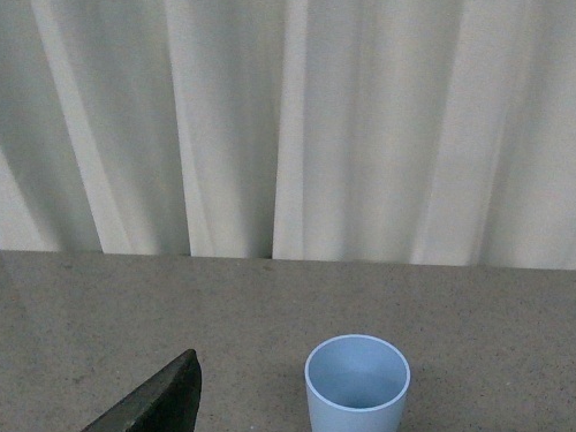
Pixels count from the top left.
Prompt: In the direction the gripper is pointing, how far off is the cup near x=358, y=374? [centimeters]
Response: 21.5 cm

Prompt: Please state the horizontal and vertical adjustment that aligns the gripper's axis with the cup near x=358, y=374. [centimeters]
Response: 0.4 cm right and 20.2 cm down

